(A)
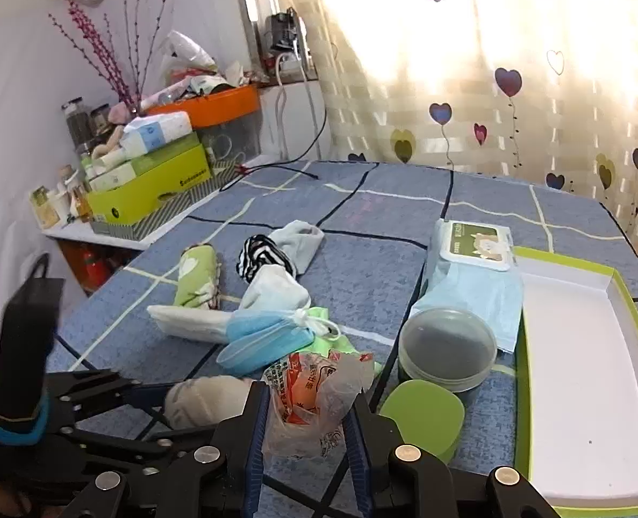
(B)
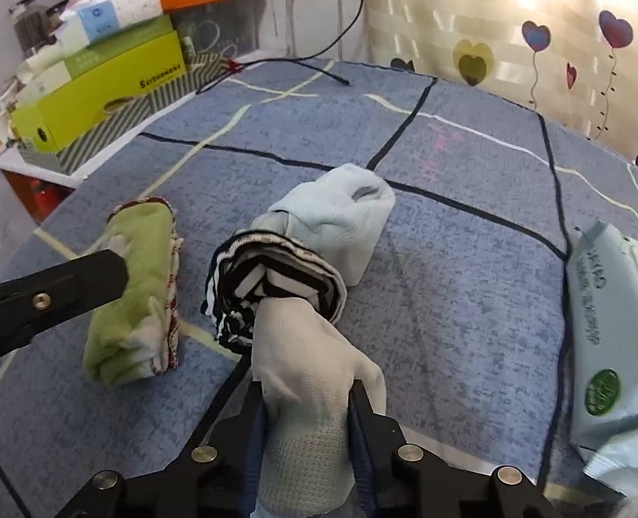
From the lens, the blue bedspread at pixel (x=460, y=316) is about seventeen centimetres away.
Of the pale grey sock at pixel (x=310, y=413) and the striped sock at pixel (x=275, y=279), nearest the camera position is the pale grey sock.
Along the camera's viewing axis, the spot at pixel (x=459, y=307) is seventeen centimetres out.
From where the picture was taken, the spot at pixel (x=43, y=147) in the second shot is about thirty-three centimetres away.
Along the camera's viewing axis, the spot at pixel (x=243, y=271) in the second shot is twelve centimetres out.
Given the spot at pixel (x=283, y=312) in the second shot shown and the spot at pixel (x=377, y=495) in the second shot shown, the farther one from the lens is the spot at pixel (x=283, y=312) in the second shot shown.
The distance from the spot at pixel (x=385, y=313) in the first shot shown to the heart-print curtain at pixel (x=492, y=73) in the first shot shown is sixty centimetres.
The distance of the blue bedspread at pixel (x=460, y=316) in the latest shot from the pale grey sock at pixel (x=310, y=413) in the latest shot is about eleven centimetres.
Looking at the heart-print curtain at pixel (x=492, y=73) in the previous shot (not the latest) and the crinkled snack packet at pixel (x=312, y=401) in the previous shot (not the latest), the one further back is the heart-print curtain.
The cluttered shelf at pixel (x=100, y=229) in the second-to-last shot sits sixty-three centimetres from the camera.
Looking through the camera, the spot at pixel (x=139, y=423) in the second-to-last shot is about twenty-four centimetres away.
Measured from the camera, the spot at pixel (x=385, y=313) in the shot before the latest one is thirty-two centimetres away.
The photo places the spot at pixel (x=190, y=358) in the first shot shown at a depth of thirty centimetres.
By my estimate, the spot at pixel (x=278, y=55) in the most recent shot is fifty-eight centimetres from the camera.
